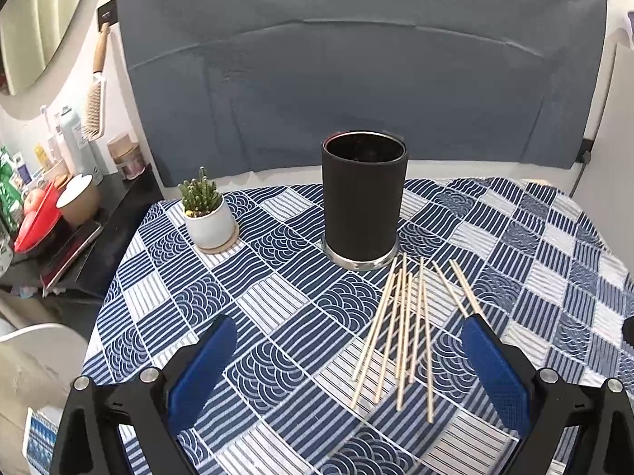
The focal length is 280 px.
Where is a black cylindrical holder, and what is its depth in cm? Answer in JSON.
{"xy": [363, 202], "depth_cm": 32.7}
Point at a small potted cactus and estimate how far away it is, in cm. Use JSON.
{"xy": [204, 211], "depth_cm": 38.3}
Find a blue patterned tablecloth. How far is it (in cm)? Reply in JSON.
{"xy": [276, 306], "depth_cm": 34.9}
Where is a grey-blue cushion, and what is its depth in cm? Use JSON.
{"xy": [357, 72], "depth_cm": 46.3}
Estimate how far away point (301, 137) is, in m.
0.549
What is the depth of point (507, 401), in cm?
6.8
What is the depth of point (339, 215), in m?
0.352
